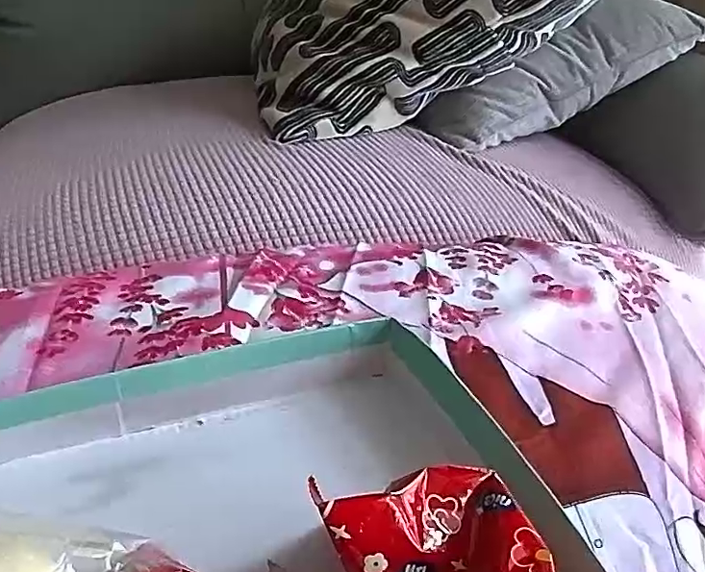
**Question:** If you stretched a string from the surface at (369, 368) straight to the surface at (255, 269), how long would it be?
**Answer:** 4.4 inches

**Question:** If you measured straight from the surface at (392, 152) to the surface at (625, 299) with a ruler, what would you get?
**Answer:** 9.2 inches

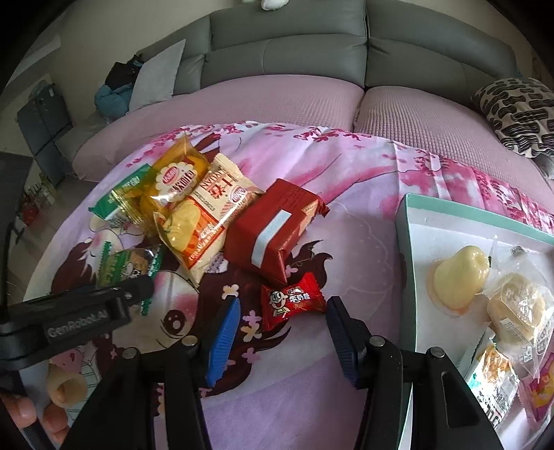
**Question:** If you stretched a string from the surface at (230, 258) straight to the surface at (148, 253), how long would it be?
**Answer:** 3.1 inches

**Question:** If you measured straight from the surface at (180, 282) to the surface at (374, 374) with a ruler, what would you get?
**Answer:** 5.8 inches

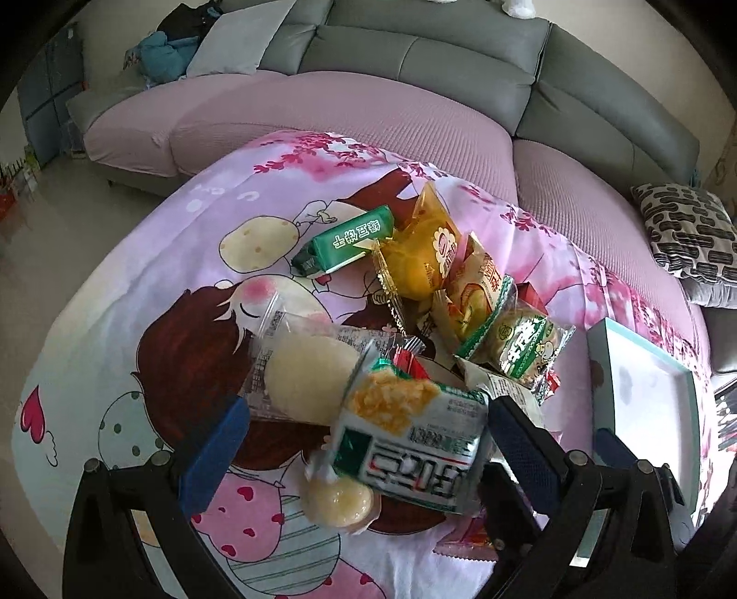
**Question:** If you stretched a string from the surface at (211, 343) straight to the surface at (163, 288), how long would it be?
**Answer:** 2.8 inches

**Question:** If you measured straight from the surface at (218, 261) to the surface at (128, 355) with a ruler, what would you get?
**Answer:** 4.1 inches

